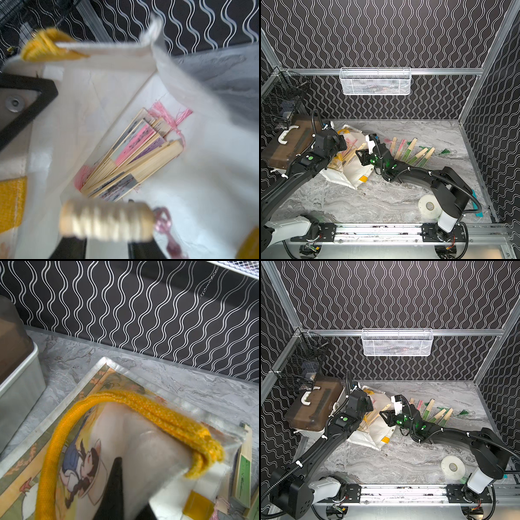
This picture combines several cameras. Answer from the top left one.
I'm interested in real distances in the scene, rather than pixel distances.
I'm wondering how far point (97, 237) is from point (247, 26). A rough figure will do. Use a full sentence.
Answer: The real-world distance between point (247, 26) and point (97, 237) is approximately 52cm.
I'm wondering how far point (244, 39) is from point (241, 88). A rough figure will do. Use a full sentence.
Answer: The real-world distance between point (241, 88) and point (244, 39) is approximately 17cm.
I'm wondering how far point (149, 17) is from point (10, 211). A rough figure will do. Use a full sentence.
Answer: The real-world distance between point (10, 211) and point (149, 17) is approximately 56cm.
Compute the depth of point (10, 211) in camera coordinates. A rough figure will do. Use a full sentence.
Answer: Seen from the camera, point (10, 211) lies at a depth of 12cm.
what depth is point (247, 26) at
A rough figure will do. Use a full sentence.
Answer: In this image, the depth of point (247, 26) is roughly 39cm.
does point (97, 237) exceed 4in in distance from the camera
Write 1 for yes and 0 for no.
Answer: 0
